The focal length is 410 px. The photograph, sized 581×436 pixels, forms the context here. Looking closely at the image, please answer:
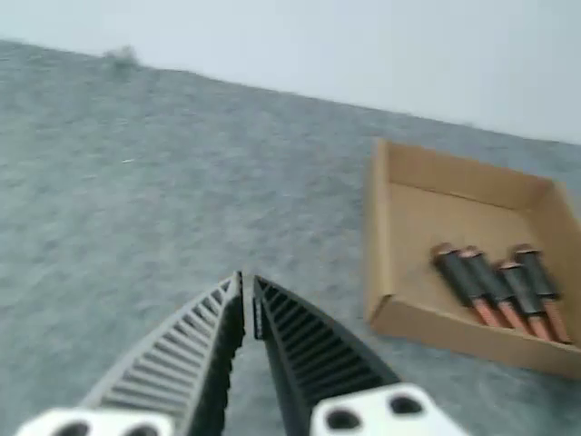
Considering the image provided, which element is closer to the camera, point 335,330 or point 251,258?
point 335,330

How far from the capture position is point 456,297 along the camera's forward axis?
0.263 meters

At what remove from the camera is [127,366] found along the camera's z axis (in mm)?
85

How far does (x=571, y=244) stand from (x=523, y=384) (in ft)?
0.357

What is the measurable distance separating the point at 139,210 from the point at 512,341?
232mm

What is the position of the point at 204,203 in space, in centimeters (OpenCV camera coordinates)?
(-5.7, -1.2, 27.8)

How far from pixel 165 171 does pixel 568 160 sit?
386 mm

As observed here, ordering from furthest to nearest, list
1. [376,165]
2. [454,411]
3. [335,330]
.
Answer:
1. [376,165]
2. [454,411]
3. [335,330]

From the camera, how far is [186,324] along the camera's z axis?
0.321 feet

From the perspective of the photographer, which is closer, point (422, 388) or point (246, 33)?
point (422, 388)

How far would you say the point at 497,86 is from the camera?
0.416m

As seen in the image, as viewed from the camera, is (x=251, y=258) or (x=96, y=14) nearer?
(x=251, y=258)

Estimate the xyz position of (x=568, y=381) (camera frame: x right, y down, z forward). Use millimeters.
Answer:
(158, 90, 230)

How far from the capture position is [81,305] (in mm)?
225

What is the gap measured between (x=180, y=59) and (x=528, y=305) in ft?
1.244

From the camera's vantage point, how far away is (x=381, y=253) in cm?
23.2

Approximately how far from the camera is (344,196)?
0.971 ft

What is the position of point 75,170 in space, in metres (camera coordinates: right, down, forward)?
(-0.147, -0.035, 0.285)

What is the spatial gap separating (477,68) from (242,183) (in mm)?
274

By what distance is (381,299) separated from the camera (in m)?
0.213

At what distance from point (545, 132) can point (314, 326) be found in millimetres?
463

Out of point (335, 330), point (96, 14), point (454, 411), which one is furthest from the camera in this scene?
point (96, 14)

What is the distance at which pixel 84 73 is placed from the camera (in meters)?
0.353
